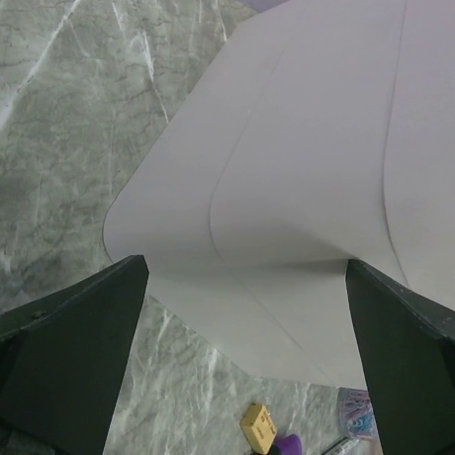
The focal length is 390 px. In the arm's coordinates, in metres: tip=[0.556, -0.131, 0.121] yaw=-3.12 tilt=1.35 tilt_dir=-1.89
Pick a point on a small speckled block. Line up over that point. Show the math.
Small speckled block: at (258, 427)
Where the gripper would land: (89, 281)
Error right in the image ≈ 0.155 m
Error up in the image ≈ -0.095 m
Image right, in the arm's axes = (cos(yaw), sin(yaw)) = (cos(-3.12), sin(-3.12)) = (-1.000, -0.022)
Image up, in the arm's axes = (-sin(yaw), cos(yaw)) = (0.022, -1.000)
Move = error right × image right + error up × image up = 0.155 × (-1.000, -0.022) + (-0.095) × (0.022, -1.000) = (-0.157, 0.092) m
Goal = tip + move = (0.556, -0.131) + (-0.157, 0.092) = (0.399, -0.039) m
Distance to move = √((-0.157)² + 0.092²) = 0.182 m
Lined up to begin with (within 0.02 m)? 0.182 ≥ 0.02, so no
